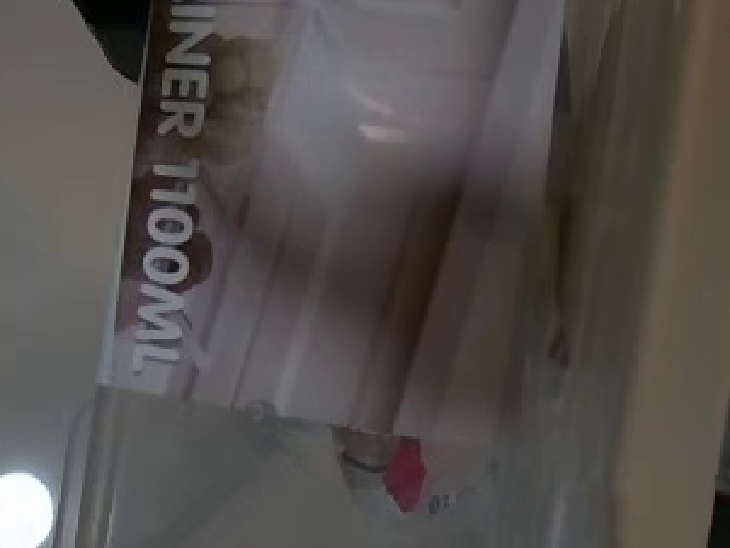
**Question:** The point at 316,163 is how far from the camera?
**Answer:** roughly 8.8 cm

**Question:** Please tell me the depth of the point at 163,301 as seen from the camera.
**Answer:** roughly 9.6 cm

**Question:** How much farther into the scene does the point at 462,219 lie than the point at 689,173?
**Answer:** roughly 2.6 cm

